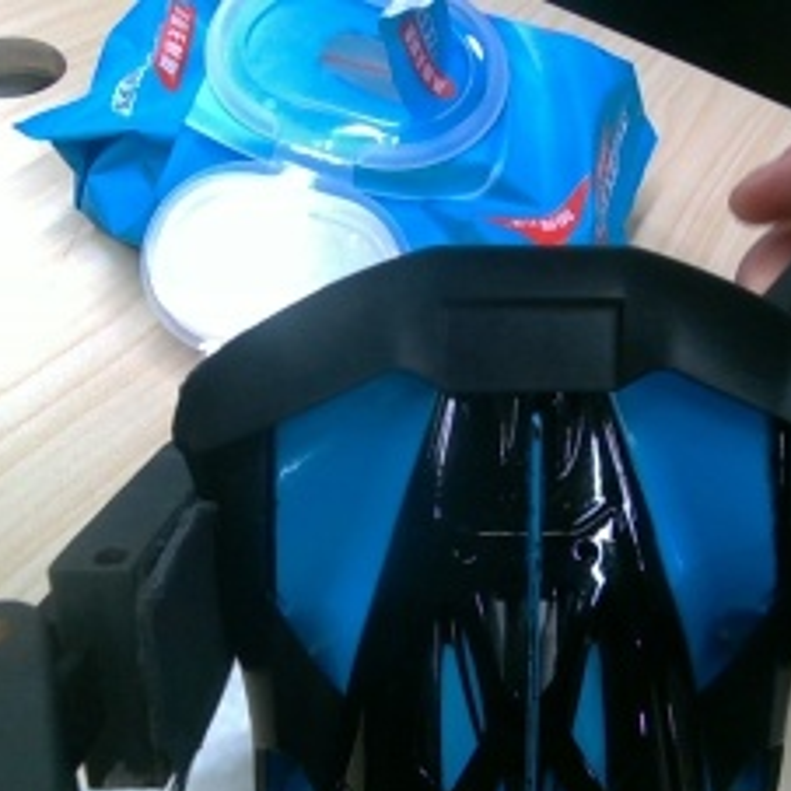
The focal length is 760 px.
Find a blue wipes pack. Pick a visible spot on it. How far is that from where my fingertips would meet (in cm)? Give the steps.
Where the fingertips would meet: at (499, 471), depth: about 11.4 cm
Blue wipes pack: at (295, 138), depth: about 24.6 cm
Ahead = object depth - fingertip depth = 24.6 - 11.4 = 13.2 cm
Right of the fingertips: about -5.5 cm
Down from the fingertips: about -9.9 cm
Distance = sqrt(ahead^2 + right^2 + down^2) = sqrt(13.2^2 + (-5.5)^2 + (-9.9)^2) = 17.4 cm
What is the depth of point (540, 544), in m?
0.08
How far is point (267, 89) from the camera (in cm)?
25.0
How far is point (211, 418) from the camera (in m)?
0.07
